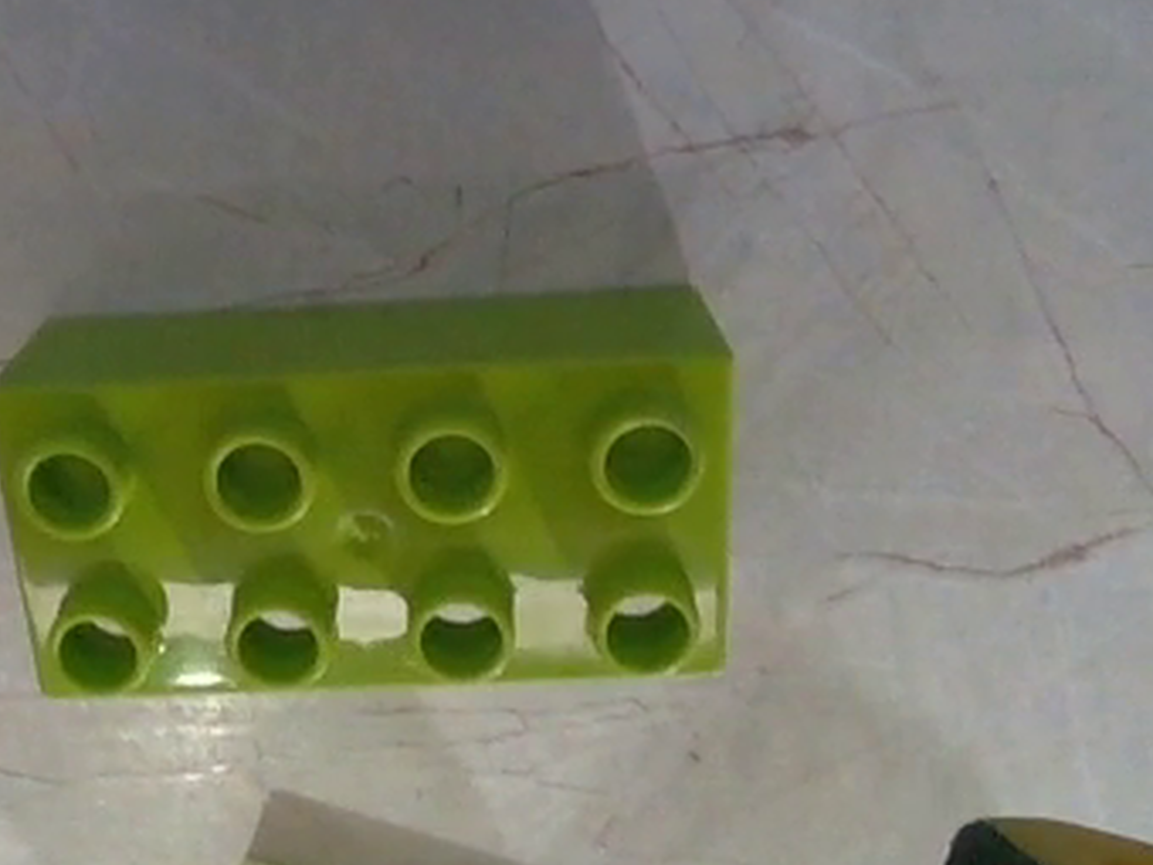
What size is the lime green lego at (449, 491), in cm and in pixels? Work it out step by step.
Actual span ~ 6.1 cm
Opposite edges: (9, 512), (727, 478)
Apparent span = sqrt((727 - 9)**2 + (512 - 478)**2) = 719 px
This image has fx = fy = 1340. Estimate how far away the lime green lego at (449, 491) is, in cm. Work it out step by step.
Distance from the camera = focal length * actual span / apparent span = 1340 * 6.1 / 719 = 11.4 cm
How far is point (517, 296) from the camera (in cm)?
12.8
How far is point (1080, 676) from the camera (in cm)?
14.2
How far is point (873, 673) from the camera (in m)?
0.142
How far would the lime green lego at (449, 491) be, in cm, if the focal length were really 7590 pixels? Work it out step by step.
Distance from the camera = focal length * actual span / apparent span = 7590 * 6.1 / 719 = 64.4 cm
